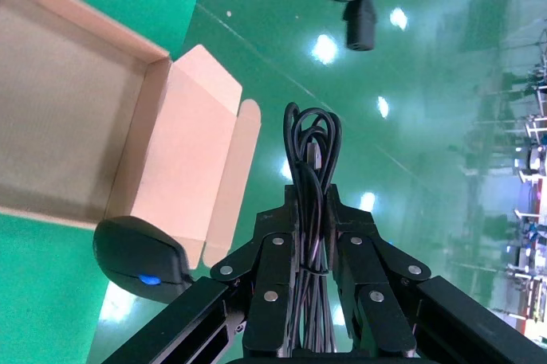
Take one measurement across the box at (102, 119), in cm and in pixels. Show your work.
Real span ≈ 23.7 cm
Opposite edges: (74, 226), (127, 29)
Apparent span = sqrt((127 - 74)^2 + (226 - 29)^2) = 204 px
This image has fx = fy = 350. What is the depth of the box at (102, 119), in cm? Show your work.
Distance = focal length * real span / apparent span = 350 * 23.7 / 204 = 40.7 cm
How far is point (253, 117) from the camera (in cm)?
57.7
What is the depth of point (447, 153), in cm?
257.5
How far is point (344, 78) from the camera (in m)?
1.71
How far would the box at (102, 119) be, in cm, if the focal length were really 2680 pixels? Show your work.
Distance = focal length * real span / apparent span = 2680 * 23.7 / 204 = 311.4 cm
